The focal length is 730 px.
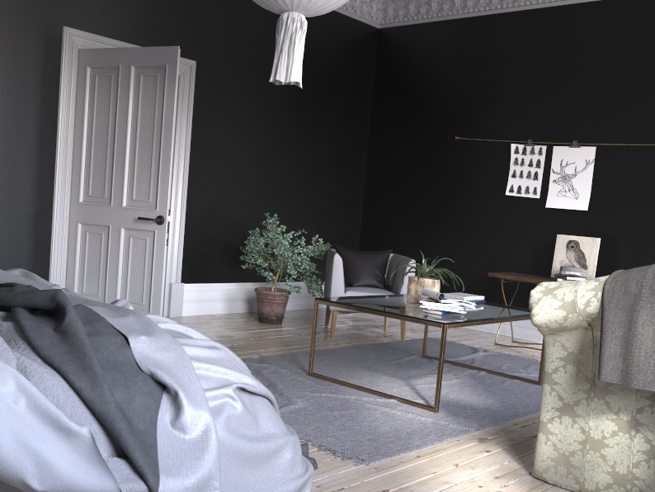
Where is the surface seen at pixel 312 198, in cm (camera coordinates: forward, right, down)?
(871, -18, -56)

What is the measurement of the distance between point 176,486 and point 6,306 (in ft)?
3.49

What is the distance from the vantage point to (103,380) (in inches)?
90.4

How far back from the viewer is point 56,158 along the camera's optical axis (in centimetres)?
628

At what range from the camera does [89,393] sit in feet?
7.40

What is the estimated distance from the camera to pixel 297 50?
4043 millimetres

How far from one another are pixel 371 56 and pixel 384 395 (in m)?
5.65

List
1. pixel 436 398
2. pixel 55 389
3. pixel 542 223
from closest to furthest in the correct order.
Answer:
pixel 55 389 → pixel 436 398 → pixel 542 223

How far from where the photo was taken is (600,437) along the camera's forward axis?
10.5 feet

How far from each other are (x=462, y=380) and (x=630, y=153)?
3254 millimetres

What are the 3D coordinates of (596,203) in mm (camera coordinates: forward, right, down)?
(7406, 2711, -427)

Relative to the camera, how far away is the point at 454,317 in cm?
473

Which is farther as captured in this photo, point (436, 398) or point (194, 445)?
point (436, 398)

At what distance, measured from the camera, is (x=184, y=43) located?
23.5 feet

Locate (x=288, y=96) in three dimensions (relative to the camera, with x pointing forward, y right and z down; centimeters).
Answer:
(827, -44, -166)

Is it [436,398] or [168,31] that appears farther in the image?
[168,31]

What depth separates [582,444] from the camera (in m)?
3.26

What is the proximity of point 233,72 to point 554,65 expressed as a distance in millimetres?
3360

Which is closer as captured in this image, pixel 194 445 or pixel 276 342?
pixel 194 445

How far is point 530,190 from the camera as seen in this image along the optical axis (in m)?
7.89

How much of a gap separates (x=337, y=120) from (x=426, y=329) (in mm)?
3583

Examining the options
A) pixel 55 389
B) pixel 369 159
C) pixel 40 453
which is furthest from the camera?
pixel 369 159

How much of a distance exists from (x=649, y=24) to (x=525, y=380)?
3.84 m
